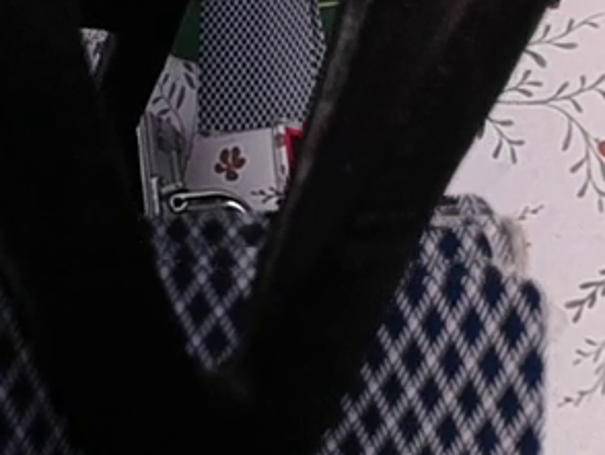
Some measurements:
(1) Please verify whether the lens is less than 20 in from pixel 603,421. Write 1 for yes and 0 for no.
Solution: 1
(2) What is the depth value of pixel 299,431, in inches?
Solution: 2.1
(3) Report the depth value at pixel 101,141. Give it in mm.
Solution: 43
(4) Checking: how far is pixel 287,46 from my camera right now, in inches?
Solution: 12.9
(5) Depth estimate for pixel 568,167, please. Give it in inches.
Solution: 10.5
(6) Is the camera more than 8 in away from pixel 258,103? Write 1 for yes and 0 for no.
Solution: 1
